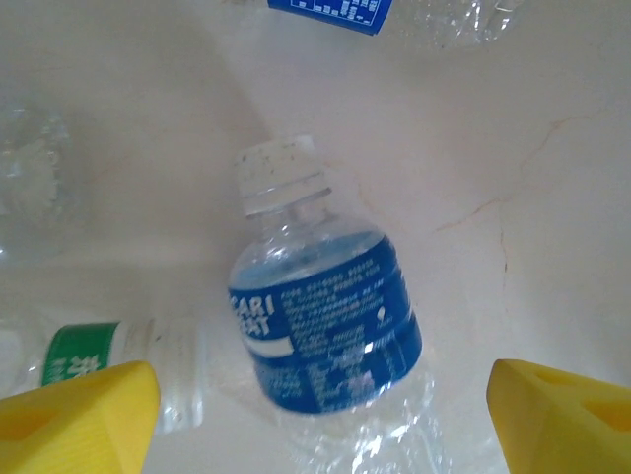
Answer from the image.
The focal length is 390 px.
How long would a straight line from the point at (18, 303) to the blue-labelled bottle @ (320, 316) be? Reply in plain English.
It's about 12.7 cm.

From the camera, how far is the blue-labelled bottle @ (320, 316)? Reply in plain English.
Somewhere near 11.6 cm.

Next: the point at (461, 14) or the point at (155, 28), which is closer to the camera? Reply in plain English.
Going with the point at (155, 28).

